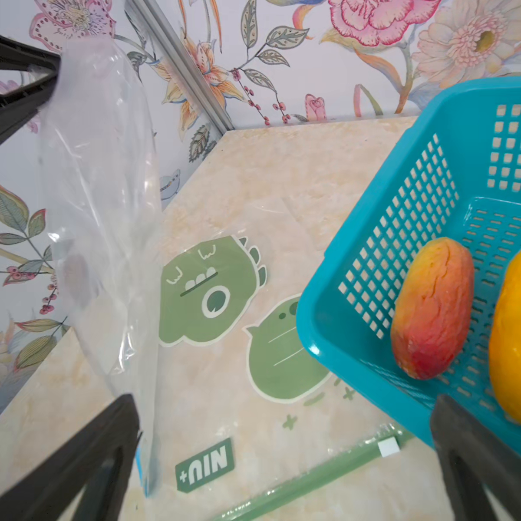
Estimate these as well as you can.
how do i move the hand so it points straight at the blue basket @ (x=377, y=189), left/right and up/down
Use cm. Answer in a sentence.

It needs 7.1 cm to the right and 2.2 cm up.

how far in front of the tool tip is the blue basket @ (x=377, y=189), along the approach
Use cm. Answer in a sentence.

The blue basket @ (x=377, y=189) is 17.1 cm ahead.

